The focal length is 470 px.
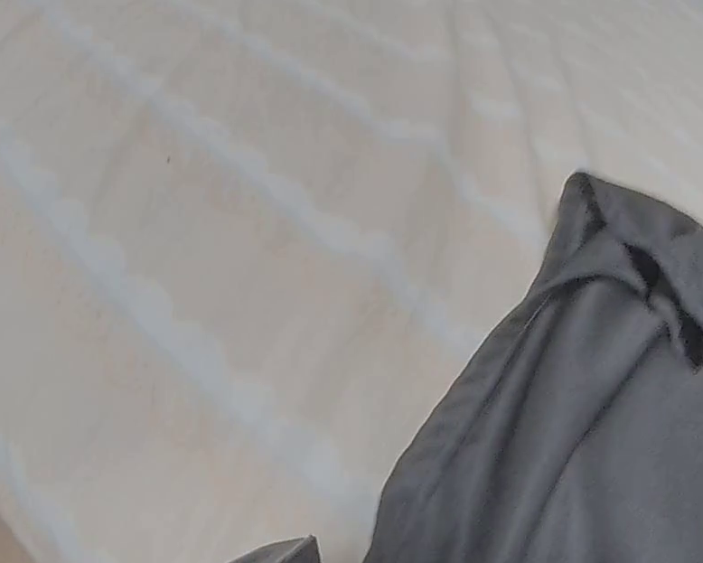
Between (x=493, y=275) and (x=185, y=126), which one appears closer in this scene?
(x=493, y=275)

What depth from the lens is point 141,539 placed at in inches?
5.31

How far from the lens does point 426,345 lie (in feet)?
0.596

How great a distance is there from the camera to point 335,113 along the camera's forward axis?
259 mm

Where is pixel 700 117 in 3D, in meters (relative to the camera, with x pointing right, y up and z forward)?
(0.324, 0.172, 0.358)

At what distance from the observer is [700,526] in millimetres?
135

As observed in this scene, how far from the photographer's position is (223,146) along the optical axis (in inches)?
9.17

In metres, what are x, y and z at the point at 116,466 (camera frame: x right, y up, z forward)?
(-0.079, -0.056, 0.147)

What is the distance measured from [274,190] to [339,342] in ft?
0.266

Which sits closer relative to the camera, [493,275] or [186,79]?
[493,275]

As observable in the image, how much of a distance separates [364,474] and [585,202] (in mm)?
178

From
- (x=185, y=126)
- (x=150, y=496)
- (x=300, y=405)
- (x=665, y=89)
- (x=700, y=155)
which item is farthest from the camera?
(x=665, y=89)

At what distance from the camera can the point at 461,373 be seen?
0.576 feet

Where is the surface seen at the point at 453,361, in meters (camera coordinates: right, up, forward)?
(0.038, -0.031, 0.179)

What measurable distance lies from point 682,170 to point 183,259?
33.5 cm

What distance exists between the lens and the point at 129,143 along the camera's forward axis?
228mm

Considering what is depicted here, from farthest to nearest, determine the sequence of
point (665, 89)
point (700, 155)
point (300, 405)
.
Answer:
1. point (665, 89)
2. point (700, 155)
3. point (300, 405)

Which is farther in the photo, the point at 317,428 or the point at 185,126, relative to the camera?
the point at 185,126

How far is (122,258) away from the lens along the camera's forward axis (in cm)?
19.1

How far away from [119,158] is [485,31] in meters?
0.286

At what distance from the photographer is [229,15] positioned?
1.019ft

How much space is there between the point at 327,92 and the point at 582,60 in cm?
25.0

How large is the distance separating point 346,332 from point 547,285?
0.089m
